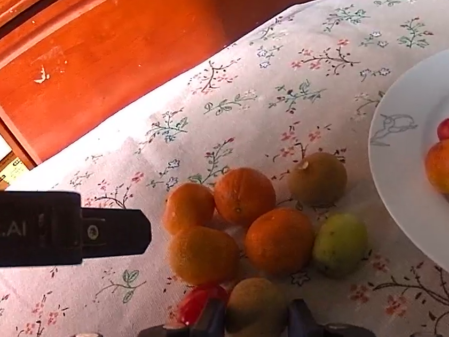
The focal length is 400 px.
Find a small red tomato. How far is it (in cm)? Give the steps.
Pixel: (190, 303)
Endpoints: (178, 317), (221, 287)
Apparent size = √((221 - 178)² + (317 - 287)²) = 52 px
Physical size ≈ 2.5 cm
Distance from the camera = focal length × physical size / apparent size = 400 × 2.5 / 52 = 19.2 cm
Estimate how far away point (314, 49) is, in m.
0.32
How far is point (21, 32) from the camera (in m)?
0.29
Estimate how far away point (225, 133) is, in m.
0.29
